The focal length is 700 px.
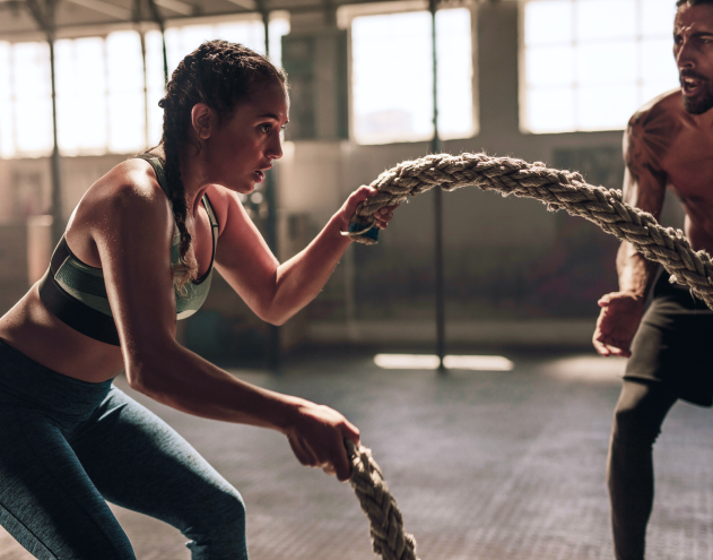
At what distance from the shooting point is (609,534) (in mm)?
2197

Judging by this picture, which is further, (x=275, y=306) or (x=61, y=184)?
(x=61, y=184)

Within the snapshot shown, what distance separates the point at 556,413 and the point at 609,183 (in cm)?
234

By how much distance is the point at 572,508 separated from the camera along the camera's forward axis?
7.86 ft

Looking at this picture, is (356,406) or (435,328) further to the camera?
(435,328)

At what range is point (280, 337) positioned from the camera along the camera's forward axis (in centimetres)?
528

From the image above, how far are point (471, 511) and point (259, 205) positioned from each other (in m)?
3.21

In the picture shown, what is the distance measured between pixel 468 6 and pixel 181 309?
5.05 metres

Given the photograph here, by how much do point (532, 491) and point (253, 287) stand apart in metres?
1.72

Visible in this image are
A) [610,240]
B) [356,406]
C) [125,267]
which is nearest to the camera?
[125,267]

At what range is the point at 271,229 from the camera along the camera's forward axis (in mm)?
4926

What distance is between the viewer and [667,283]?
1.52 meters

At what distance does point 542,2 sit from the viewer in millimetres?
5439

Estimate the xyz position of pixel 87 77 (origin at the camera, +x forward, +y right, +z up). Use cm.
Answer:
(609, -234, 176)

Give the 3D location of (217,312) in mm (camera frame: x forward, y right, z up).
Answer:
(5355, -1065, -251)

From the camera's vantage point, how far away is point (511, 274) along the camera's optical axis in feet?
18.4

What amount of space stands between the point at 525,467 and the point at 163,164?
2269 millimetres

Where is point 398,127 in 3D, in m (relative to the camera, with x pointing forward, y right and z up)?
(5.73, 0.34, 1.25)

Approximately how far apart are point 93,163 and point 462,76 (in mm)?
3203

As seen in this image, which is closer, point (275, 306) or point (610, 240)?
point (275, 306)

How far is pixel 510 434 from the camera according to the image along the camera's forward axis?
3288 millimetres

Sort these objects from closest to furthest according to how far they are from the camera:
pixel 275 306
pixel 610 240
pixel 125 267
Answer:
pixel 125 267 → pixel 275 306 → pixel 610 240

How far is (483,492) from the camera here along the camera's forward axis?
2574 mm
